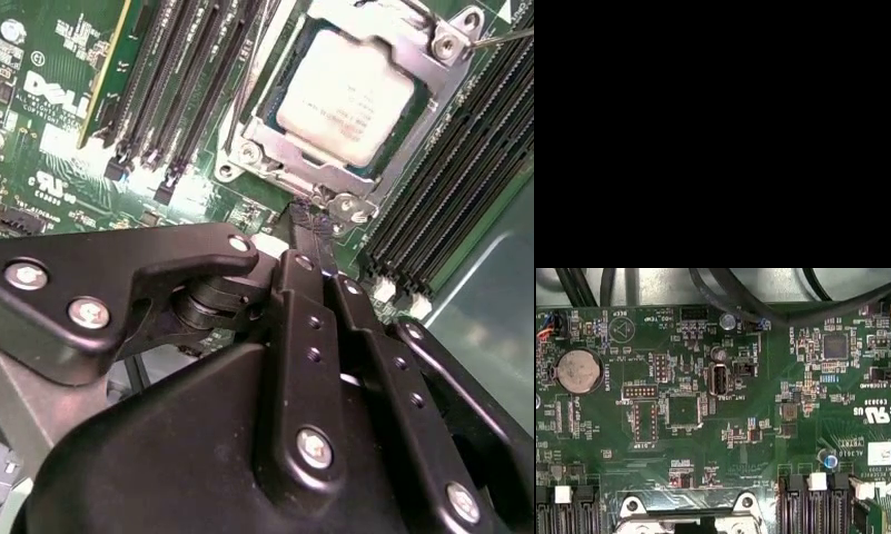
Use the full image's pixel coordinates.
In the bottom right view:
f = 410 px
<question>What's the range from the camera to the motherboard seen at (655, 379)? No need to be exact.</question>
<answer>19 centimetres</answer>
<question>How far does the spot at pixel (859, 435) lie from the point of view of this shot? No need to be exact.</question>
<answer>21 centimetres</answer>
<question>depth from camera for the spot at pixel (731, 375)
No need to be exact.</question>
<answer>20 centimetres</answer>
